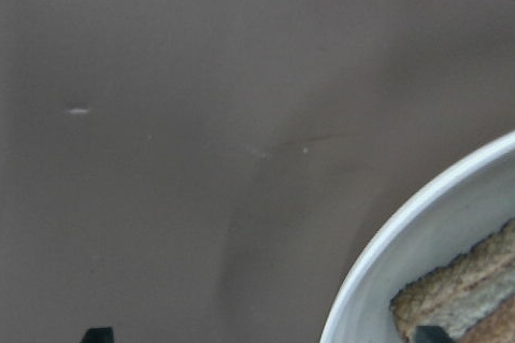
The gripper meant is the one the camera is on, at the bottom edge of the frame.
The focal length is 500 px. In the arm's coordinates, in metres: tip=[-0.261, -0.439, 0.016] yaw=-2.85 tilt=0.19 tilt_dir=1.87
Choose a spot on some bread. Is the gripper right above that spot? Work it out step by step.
Bread: at (496, 297)
Where the gripper would land: (255, 298)
Gap right in the picture ≈ 0.077 m
Gap up in the picture ≈ 0.011 m
Picture right, in the arm's axes = (cos(yaw), sin(yaw)) = (cos(-2.85), sin(-2.85)) = (-0.958, -0.287)
Picture up, in the arm's axes = (-sin(yaw), cos(yaw)) = (0.287, -0.958)
Move = gap right × picture right + gap up × picture up = 0.077 × (-0.958, -0.287) + 0.011 × (0.287, -0.958) = (-0.071, -0.033) m
Target = tip + move = (-0.261, -0.439) + (-0.071, -0.033) = (-0.332, -0.472) m
Length of the move = √((-0.071)² + (-0.033)²) = 0.078 m
Lined up (within 0.02 m)? 0.078 ≥ 0.02, so no
